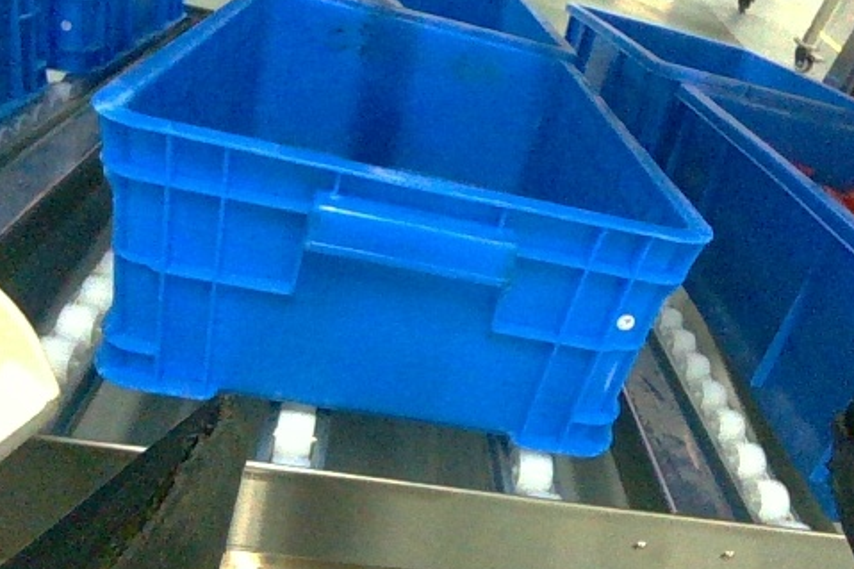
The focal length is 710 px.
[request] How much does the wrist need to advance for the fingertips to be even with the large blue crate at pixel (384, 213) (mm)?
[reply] Approximately 231 mm
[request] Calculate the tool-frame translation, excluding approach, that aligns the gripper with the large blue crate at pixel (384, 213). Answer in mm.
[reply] Left by 52 mm and down by 81 mm
